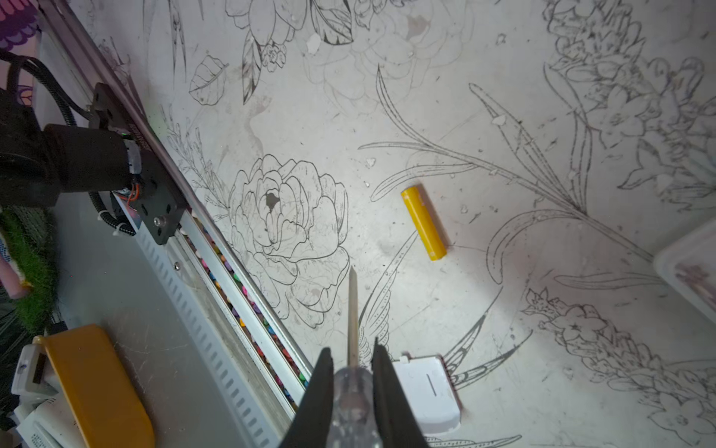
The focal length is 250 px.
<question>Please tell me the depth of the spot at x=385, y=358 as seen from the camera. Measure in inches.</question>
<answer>Approx. 3.2 inches.</answer>
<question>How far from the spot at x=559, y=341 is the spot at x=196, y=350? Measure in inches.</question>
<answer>Approx. 13.6 inches.</answer>
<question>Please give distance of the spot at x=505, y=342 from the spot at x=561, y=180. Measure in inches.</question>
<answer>Approx. 3.5 inches.</answer>
